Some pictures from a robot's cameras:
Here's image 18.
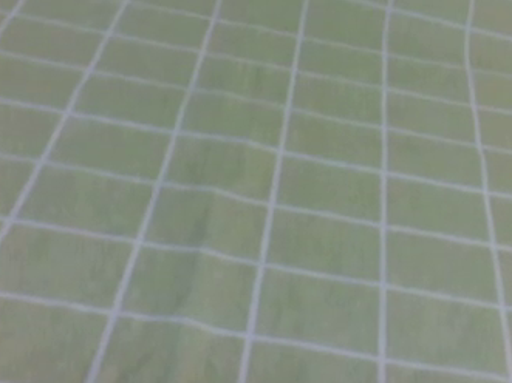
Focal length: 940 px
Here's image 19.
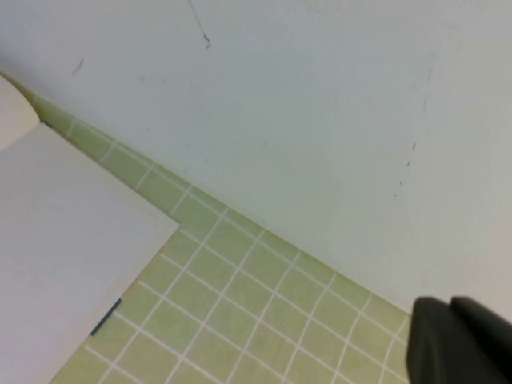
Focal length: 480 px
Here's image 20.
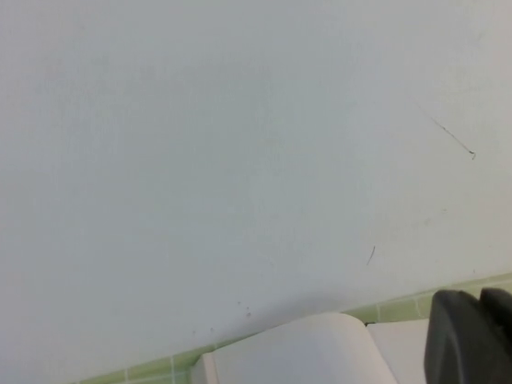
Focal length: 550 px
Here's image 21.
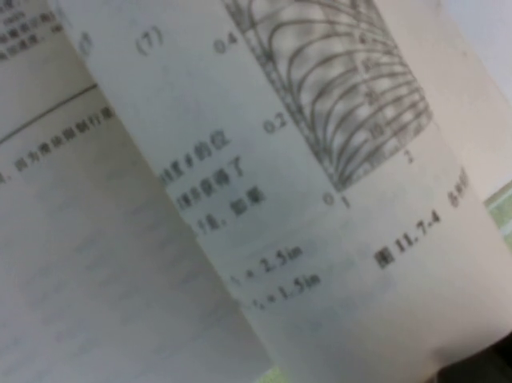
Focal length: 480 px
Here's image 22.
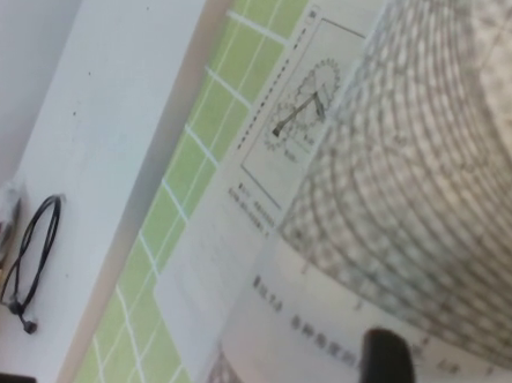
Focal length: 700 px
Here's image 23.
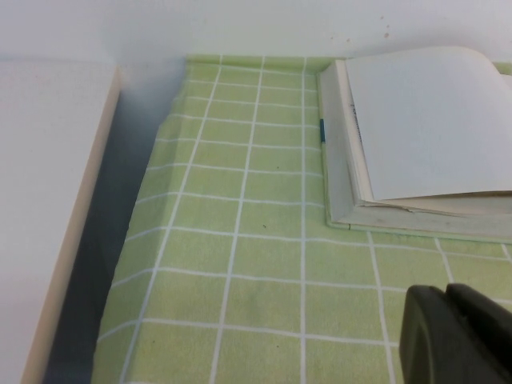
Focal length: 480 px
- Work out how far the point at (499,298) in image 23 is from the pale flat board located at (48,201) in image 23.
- Around 36.1 cm, point to point.
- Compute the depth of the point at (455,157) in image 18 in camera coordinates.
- Close to 45.0 cm.
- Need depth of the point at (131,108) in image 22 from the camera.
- I'd say 63.0 cm.
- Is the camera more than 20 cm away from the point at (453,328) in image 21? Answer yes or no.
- no
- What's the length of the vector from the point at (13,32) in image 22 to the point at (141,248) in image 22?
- It comes to 64.7 cm.
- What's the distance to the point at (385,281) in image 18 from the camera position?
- The depth is 36.8 cm.
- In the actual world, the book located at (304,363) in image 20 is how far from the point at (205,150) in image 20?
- They're about 24.2 cm apart.
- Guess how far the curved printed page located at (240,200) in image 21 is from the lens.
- Depth: 7.9 cm.
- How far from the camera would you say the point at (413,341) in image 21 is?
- Roughly 8.2 cm from the viewpoint.
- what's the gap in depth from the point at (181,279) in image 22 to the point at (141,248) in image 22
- My estimate is 8.9 cm.
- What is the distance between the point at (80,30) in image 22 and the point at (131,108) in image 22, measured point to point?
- About 40.2 cm apart.
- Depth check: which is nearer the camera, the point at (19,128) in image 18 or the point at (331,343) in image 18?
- It's the point at (331,343) in image 18.
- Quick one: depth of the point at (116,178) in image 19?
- Maybe 52.9 cm.
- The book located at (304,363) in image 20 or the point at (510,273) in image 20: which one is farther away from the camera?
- I'd go with the point at (510,273) in image 20.
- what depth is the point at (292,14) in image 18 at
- 53.5 cm from the camera.
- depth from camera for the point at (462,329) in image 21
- The depth is 8.7 cm.
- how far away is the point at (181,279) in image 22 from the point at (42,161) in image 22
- Looks like 60.1 cm.
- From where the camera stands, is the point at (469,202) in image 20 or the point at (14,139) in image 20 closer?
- The point at (14,139) in image 20 is nearer.
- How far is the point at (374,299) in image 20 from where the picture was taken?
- It's roughly 68.0 cm from the lens.
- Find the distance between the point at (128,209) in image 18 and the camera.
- Maybe 38.0 cm.
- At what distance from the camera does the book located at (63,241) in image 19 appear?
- 47.1 cm or so.
